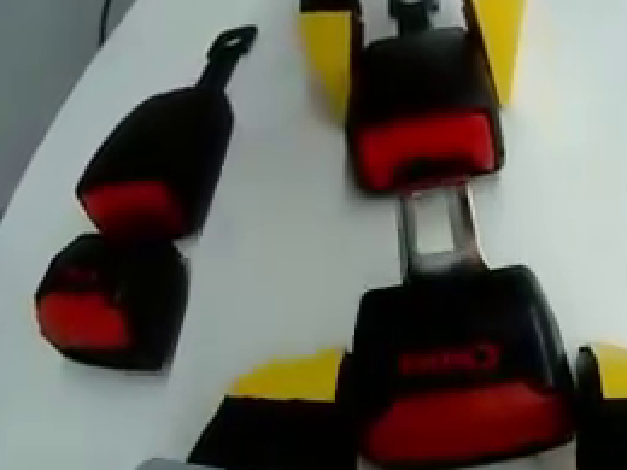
**Question:** How much is the distance from the spot at (254, 403) to the spot at (83, 61) (m)?
**Answer:** 0.409

**Question:** From this vantage point, how far off is the spot at (254, 403) (m)?
**Answer:** 0.092

**Question:** How far do you reckon the spot at (493, 44) is from the spot at (551, 181) (m)?
**Answer:** 0.058

**Question:** What distance is the spot at (331, 386) from the camera at (m)?
**Answer:** 0.099

**Question:** Let me know the depth of the spot at (551, 181). (in m)
**Answer:** 0.158

**Question:** Any idea how far the spot at (473, 73) is from the spot at (331, 386) (m)?
**Answer:** 0.119

